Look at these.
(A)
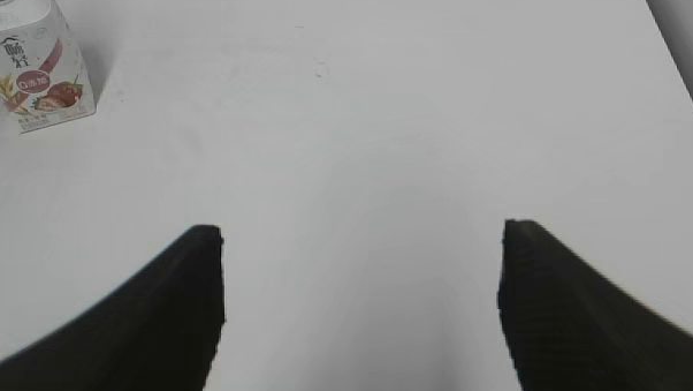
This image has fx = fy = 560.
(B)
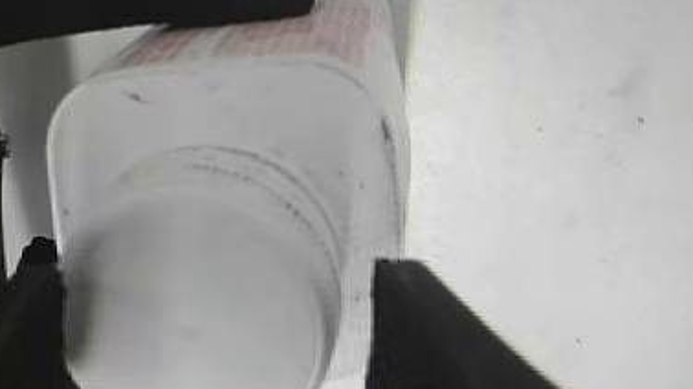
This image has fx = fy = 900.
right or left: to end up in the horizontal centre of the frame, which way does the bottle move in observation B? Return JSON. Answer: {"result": "right"}
